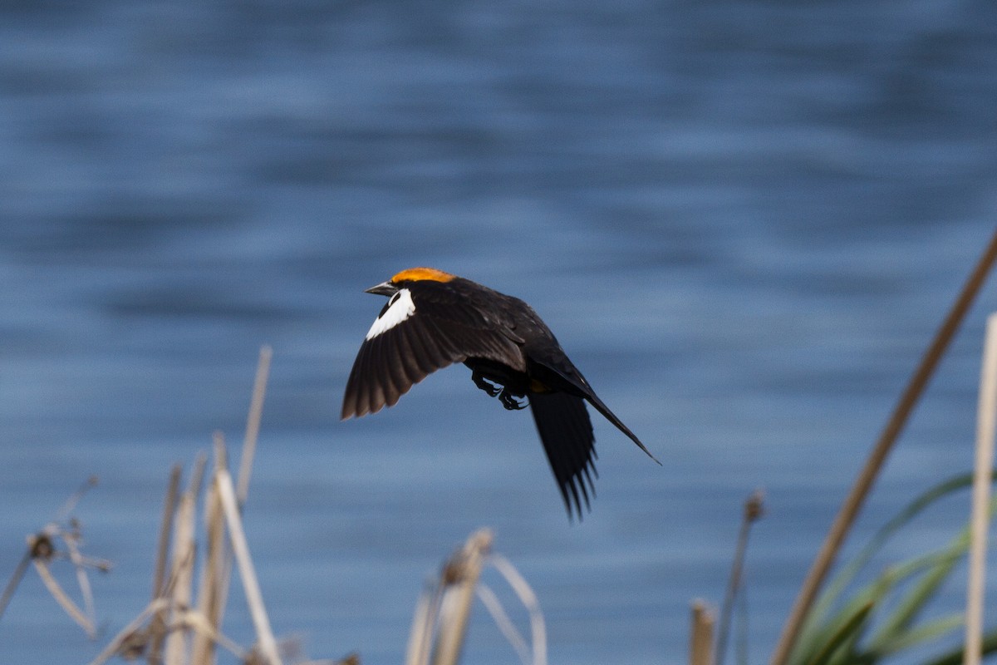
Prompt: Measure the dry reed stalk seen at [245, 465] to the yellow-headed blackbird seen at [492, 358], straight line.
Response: 21 cm

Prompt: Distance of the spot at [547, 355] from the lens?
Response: 154 cm

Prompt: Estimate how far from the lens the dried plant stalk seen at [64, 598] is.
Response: 133 cm

